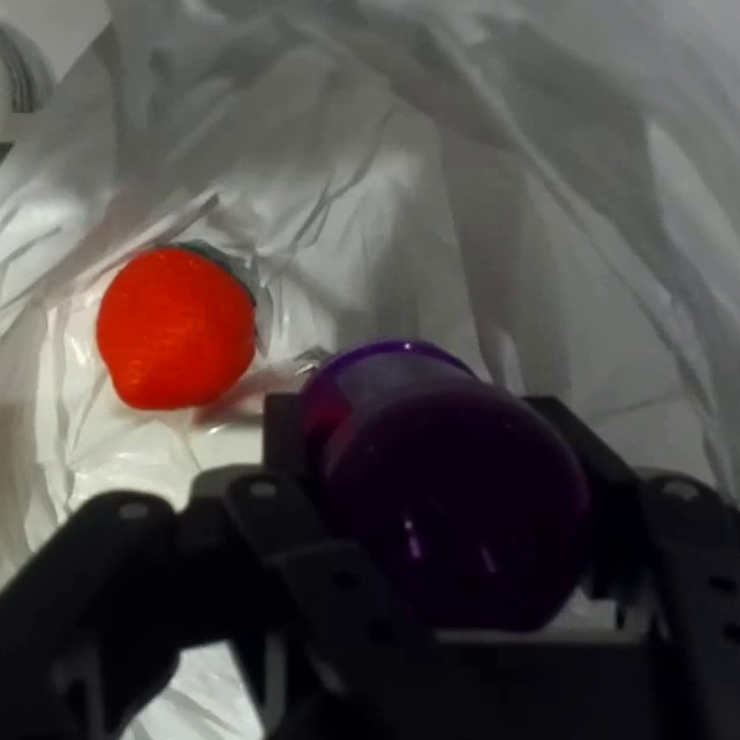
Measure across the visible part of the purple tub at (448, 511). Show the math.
Physical size ≈ 5.9 cm
Edges: (328, 362), (565, 601)
Size in pixels = √((565 - 328)² + (601 - 362)²) = 337 px
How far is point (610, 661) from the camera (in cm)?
9.3
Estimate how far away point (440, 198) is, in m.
0.24
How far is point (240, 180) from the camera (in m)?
0.24
